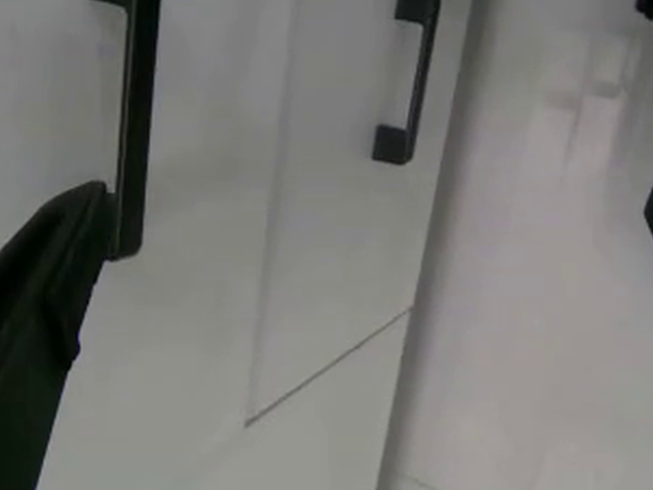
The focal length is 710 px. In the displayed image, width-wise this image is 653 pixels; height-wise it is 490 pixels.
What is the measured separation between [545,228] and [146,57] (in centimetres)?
42.7

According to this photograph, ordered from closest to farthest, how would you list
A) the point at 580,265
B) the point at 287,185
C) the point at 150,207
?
the point at 150,207 < the point at 287,185 < the point at 580,265

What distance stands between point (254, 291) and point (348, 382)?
0.417ft

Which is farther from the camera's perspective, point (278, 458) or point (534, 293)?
point (534, 293)

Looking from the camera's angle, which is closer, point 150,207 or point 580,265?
point 150,207

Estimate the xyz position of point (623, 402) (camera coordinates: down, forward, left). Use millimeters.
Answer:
(126, 563, -238)

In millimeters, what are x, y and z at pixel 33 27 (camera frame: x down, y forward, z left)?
(-60, 199, 81)

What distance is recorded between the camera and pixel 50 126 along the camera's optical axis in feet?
0.696

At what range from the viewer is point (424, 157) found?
414 mm

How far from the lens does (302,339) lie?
1.182ft

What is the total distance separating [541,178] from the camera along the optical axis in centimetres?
56.3

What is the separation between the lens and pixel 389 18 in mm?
342

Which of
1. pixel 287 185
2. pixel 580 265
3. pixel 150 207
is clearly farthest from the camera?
pixel 580 265

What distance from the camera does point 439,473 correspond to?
668mm

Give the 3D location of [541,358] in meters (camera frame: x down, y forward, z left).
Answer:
(0.095, 0.591, -0.180)

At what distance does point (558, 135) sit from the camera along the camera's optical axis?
1.805 feet

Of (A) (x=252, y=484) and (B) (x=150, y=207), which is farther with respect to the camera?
(A) (x=252, y=484)

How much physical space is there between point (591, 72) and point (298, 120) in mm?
315

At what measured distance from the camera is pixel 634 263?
0.540m

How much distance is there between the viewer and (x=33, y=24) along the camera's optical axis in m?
0.199

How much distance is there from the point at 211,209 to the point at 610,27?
378mm

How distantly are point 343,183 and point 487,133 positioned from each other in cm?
27.1

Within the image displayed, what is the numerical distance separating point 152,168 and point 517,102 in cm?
39.0
